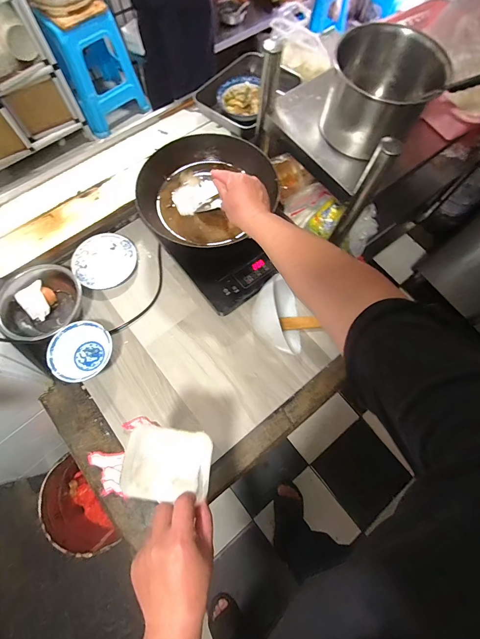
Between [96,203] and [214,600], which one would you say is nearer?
[96,203]

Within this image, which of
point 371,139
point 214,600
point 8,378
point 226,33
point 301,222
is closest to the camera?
point 8,378

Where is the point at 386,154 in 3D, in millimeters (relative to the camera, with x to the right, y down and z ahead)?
(250, -282, 526)

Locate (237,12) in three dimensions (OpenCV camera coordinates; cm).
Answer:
(-1.2, -168.6, 169.1)

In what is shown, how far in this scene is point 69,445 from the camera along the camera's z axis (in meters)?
0.638

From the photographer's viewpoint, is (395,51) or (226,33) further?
(226,33)

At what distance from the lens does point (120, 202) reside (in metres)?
0.730

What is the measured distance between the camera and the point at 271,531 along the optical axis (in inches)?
45.55

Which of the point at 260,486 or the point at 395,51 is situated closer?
the point at 395,51

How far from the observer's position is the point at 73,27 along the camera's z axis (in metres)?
1.328

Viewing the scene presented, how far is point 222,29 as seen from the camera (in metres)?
1.759

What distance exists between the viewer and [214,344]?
70.0 cm

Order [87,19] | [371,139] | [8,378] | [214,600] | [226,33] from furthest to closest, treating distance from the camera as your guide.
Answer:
[226,33] → [87,19] → [214,600] → [371,139] → [8,378]

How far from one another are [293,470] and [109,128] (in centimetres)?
194.3

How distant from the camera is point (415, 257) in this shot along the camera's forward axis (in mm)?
1586

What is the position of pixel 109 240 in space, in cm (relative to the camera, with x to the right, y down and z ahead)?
(-32.7, -19.9, 77.4)

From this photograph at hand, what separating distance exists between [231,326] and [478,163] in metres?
1.294

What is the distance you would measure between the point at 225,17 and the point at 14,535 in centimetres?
261.4

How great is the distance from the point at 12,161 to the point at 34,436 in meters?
1.342

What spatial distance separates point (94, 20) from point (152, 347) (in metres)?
1.626

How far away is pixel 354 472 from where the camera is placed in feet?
4.022

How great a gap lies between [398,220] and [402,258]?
0.621ft

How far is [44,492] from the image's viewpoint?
913 mm
